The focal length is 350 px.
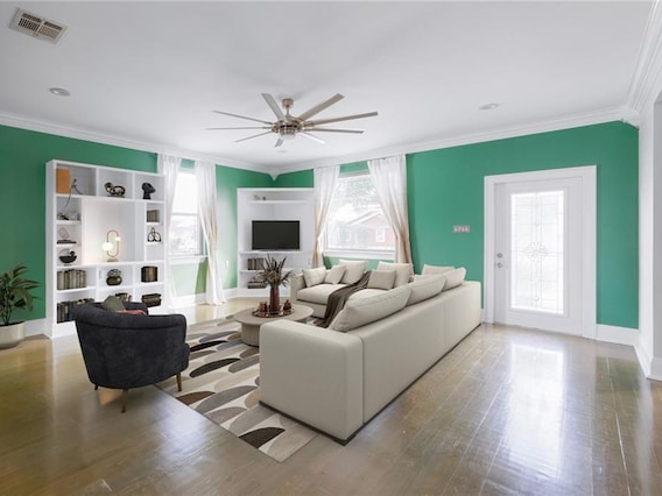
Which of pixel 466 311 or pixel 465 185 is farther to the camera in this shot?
pixel 465 185

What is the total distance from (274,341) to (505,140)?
173 inches

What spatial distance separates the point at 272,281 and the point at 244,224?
3.39 meters

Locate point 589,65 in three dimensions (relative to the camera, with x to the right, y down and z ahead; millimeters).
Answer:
(2364, -1667, 3094)

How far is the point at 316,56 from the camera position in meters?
2.94

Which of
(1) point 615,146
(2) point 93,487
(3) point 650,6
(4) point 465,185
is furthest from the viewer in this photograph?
(4) point 465,185

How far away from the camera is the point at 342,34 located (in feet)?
8.61

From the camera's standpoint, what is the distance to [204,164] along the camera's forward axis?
21.6ft

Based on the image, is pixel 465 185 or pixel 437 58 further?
pixel 465 185

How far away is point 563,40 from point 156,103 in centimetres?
406

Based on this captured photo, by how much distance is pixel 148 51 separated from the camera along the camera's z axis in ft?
9.51

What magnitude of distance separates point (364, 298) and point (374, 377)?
0.57 meters

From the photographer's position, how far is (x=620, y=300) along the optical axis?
417 centimetres

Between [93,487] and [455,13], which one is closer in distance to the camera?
[93,487]

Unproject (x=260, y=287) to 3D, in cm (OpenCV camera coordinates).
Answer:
(-145, 81, 720)

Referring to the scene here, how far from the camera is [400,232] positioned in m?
5.89

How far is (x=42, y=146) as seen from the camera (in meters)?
4.79

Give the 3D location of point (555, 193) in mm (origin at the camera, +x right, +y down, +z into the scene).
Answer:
(3049, -734, 4602)

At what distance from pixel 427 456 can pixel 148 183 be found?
5628 mm

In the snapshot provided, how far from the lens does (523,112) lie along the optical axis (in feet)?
13.9

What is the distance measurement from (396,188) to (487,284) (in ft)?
7.10

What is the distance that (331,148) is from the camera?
6112 mm

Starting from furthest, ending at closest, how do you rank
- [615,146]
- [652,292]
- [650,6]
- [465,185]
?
1. [465,185]
2. [615,146]
3. [652,292]
4. [650,6]
